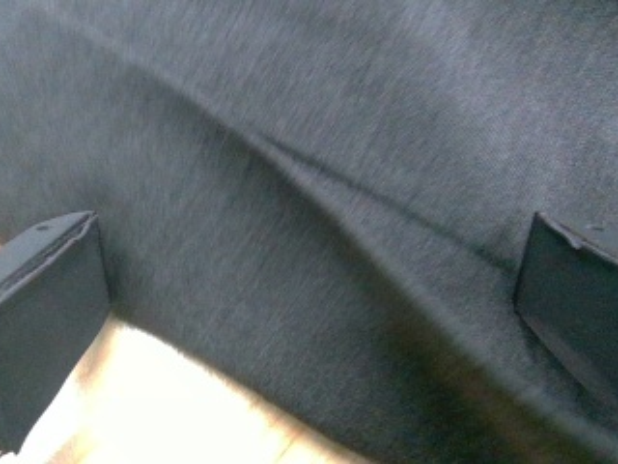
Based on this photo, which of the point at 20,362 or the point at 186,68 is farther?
the point at 186,68

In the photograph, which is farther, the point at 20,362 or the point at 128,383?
the point at 128,383

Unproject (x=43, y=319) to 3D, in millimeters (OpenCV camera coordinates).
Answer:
(-44, 15, 67)

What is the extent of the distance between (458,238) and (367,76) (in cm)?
4.6

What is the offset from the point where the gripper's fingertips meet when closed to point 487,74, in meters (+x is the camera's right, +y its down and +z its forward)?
(0.048, -0.037, 0.004)

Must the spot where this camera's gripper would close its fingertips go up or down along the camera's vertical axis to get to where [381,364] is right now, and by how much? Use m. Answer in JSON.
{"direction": "down", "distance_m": 0.033}

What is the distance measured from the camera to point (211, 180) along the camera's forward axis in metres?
0.097

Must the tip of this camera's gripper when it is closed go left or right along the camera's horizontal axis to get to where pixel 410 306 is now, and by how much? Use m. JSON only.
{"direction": "right", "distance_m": 0.023}

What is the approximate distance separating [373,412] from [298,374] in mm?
18

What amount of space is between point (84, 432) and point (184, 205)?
0.193 feet

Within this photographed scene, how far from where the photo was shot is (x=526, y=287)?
0.089 m

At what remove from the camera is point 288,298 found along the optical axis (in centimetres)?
9.3

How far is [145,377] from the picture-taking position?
0.329 feet

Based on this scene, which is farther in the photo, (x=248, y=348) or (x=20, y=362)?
(x=248, y=348)

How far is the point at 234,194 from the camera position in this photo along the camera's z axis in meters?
0.097

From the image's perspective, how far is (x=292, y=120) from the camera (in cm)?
10.2

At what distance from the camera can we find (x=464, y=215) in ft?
0.325

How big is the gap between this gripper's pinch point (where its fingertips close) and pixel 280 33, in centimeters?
4.8

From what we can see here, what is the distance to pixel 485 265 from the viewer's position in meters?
0.097

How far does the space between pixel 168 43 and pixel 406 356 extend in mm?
102

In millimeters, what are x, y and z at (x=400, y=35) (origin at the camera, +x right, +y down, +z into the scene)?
(24, -51, 110)

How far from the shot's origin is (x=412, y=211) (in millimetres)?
99

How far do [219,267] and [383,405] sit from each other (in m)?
0.046

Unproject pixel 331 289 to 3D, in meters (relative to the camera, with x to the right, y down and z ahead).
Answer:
(0.005, 0.013, 0.093)

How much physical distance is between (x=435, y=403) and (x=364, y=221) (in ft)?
0.134
